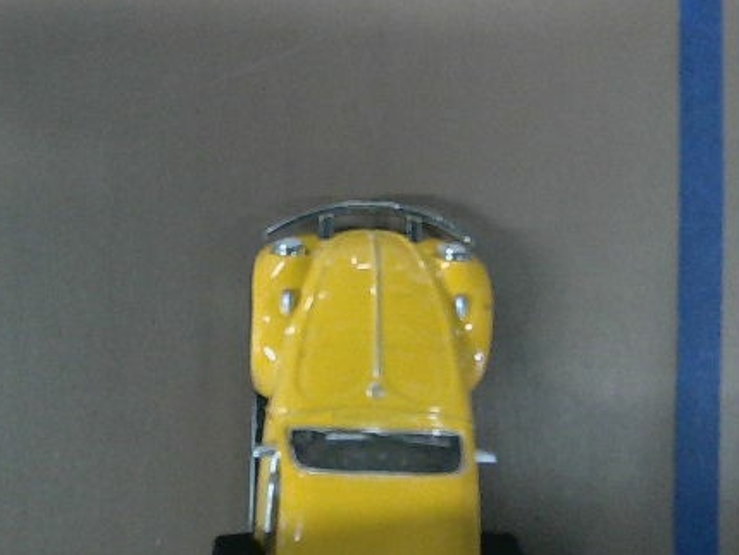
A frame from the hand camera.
Prompt: How much more distant from the viewpoint is the point at column 572, row 400 than the car at column 372, row 424?
Response: 1.8 inches.

Prompt: Report the point-to-point distance between the car at column 372, row 424 and the point at column 240, row 155.
Response: 2.9 inches.

Prompt: What's the z-distance of the point at column 207, row 92 from the camera?
Response: 7.1 inches.

